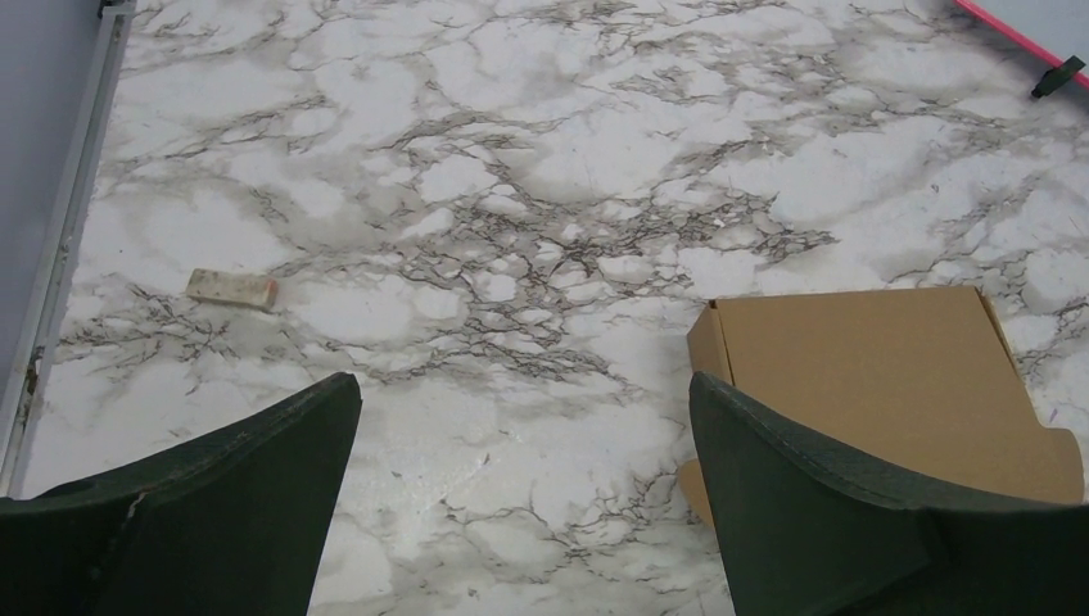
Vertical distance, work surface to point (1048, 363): 0.0 in
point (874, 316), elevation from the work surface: 2.1 in
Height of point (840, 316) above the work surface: 2.1 in
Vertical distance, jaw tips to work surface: 8.2 in
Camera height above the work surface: 13.9 in
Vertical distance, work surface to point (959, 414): 2.1 in
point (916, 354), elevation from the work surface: 2.1 in
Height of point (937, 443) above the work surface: 2.1 in
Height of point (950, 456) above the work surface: 2.1 in
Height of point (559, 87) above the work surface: 0.0 in
